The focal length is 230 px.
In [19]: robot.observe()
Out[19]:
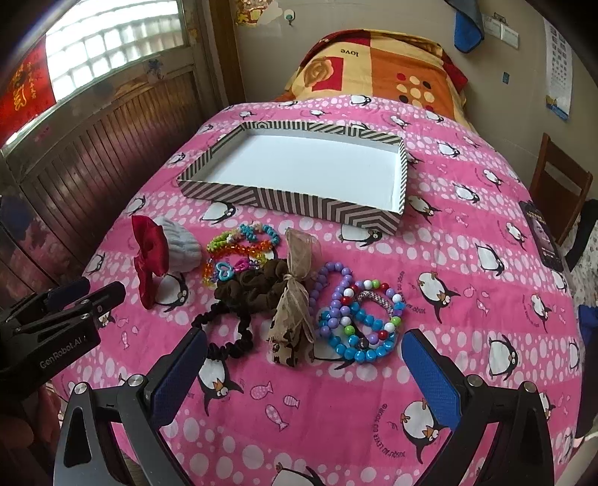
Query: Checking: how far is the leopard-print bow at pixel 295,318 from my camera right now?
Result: Around 177 mm
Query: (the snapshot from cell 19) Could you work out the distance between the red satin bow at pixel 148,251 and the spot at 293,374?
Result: Around 184 mm
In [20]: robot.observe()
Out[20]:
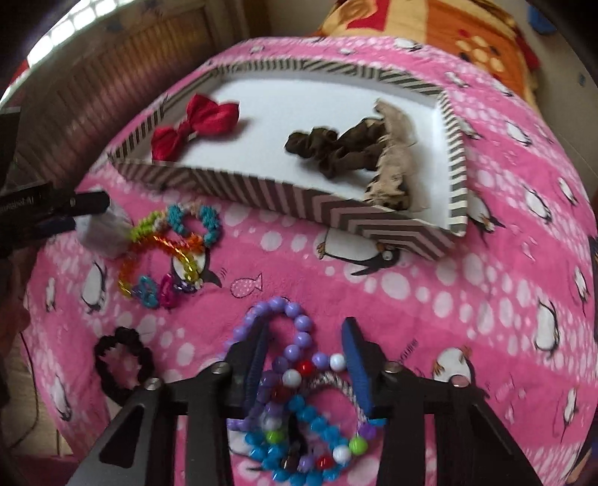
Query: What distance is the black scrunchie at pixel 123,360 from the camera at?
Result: Around 124 mm
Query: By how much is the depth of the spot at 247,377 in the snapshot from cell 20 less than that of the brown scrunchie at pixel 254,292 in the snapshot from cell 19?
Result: 136 mm
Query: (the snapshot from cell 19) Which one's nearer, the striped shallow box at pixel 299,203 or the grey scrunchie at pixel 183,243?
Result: The grey scrunchie
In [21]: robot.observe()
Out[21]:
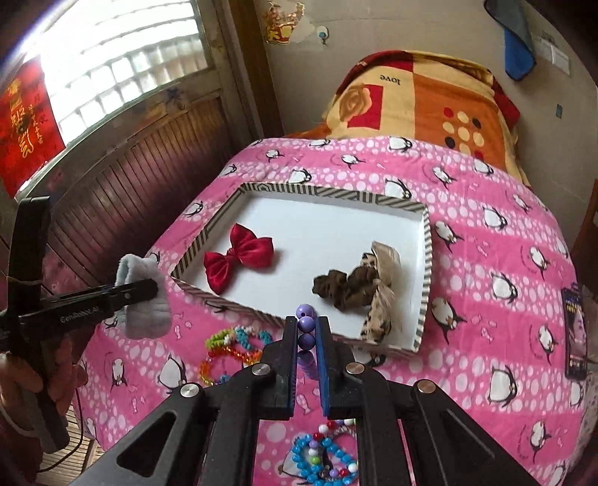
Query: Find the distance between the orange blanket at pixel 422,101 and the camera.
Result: Around 403 mm
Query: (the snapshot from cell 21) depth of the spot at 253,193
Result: Around 420 mm
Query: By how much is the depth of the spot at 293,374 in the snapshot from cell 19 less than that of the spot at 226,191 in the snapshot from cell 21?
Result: 265 mm
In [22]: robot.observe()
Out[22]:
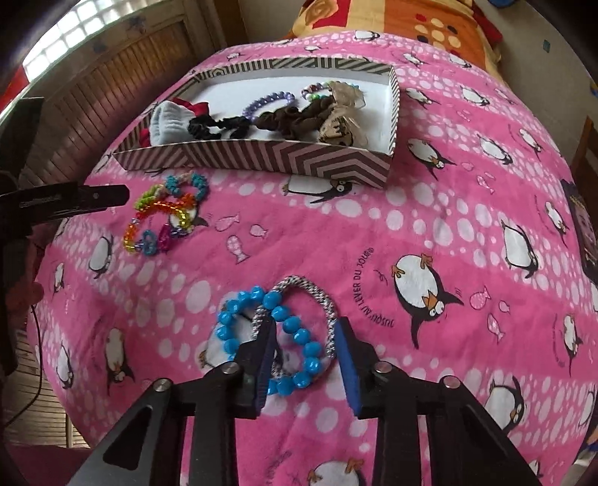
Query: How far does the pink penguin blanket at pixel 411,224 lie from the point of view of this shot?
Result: Around 150 mm
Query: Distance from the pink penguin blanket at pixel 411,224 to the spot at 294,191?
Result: Around 92 mm
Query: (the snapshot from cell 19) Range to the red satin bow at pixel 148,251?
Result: Around 196 mm
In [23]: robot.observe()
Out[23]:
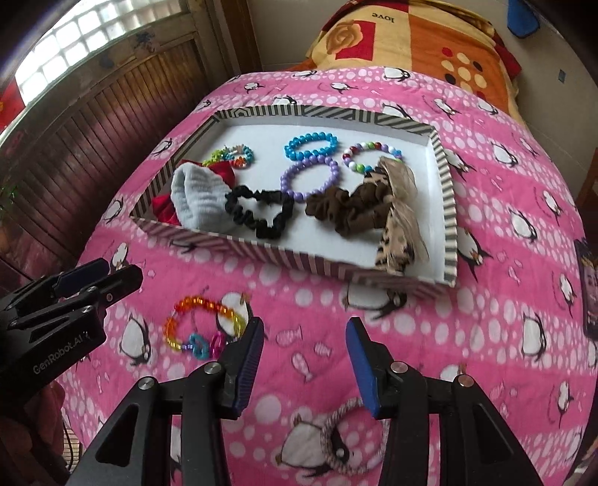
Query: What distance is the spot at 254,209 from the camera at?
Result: Around 229 mm
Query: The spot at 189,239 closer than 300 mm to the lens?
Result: Yes
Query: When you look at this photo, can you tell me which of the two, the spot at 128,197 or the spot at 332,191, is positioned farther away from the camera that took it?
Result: The spot at 128,197
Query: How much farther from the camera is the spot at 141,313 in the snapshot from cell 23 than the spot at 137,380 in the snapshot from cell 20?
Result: 75 mm
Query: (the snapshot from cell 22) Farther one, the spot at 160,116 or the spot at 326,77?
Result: The spot at 326,77
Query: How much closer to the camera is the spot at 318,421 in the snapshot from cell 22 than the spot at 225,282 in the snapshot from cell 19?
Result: 111 mm
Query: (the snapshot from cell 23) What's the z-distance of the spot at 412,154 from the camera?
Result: Around 245 mm
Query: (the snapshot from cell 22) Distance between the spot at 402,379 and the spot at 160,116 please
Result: Around 302 mm
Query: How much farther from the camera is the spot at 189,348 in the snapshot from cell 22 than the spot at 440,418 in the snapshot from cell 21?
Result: 84 mm
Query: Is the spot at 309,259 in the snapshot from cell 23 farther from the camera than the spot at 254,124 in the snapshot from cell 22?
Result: No
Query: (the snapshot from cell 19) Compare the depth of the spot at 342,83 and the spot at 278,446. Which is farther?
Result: The spot at 342,83
